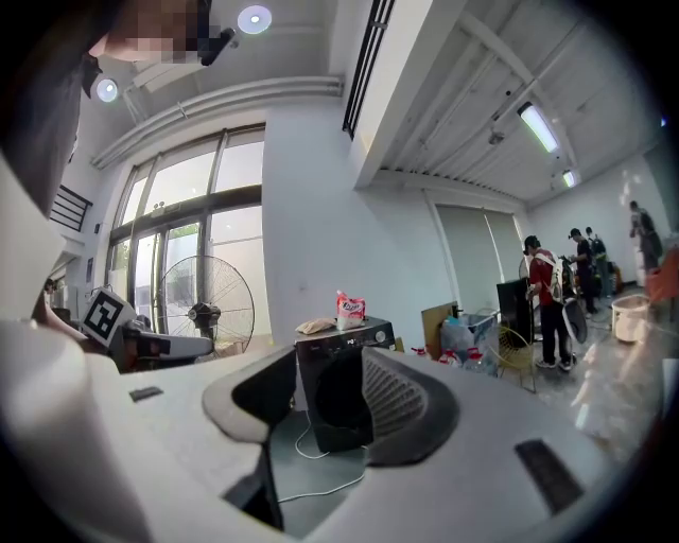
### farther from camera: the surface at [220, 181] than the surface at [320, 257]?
Yes.

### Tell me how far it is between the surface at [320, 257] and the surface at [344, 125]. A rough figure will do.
2.3 m.

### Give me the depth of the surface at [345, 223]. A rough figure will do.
1.8 m.

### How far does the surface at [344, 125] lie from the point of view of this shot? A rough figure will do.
2.1 m.

